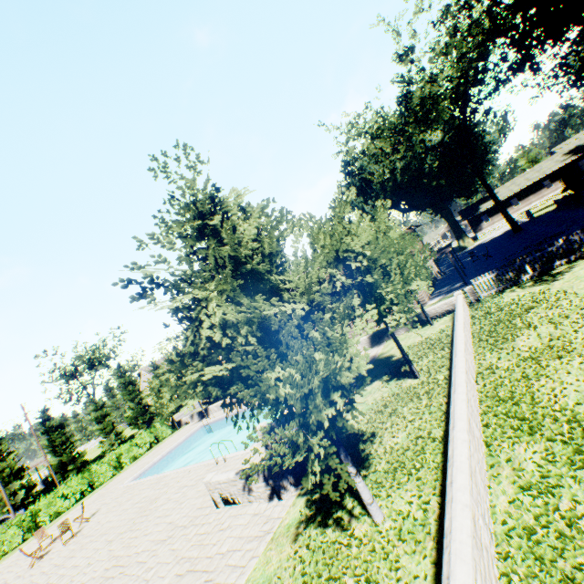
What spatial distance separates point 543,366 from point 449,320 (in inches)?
347

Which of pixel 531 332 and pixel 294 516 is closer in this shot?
pixel 294 516

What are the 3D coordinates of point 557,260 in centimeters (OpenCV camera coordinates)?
(1452, -173, 1600)

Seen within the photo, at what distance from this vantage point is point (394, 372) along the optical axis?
1332 centimetres

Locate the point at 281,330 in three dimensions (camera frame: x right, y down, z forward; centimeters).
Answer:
(-20, 75, 568)

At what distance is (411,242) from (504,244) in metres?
23.2

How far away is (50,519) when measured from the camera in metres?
23.5

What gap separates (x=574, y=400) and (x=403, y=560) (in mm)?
4873

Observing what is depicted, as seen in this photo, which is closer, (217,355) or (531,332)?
(217,355)

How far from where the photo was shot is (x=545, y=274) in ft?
49.6

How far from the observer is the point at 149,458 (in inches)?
1025

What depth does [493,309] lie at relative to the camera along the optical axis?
14.1 metres

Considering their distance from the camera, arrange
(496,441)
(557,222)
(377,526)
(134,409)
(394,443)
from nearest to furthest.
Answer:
(377,526)
(496,441)
(394,443)
(557,222)
(134,409)

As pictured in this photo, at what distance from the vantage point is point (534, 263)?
15383 millimetres

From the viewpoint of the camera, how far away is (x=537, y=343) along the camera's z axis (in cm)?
915

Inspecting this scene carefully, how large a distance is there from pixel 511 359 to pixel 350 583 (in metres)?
7.64

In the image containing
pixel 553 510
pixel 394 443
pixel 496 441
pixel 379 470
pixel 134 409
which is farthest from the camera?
pixel 134 409

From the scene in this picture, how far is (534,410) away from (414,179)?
139 feet

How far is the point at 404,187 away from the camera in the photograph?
4334 cm

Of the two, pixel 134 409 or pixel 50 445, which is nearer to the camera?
pixel 50 445

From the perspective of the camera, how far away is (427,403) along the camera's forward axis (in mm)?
9258

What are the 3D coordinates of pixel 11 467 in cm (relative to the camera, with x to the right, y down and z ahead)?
(-3309, 2072, 3444)

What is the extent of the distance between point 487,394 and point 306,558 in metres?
6.05
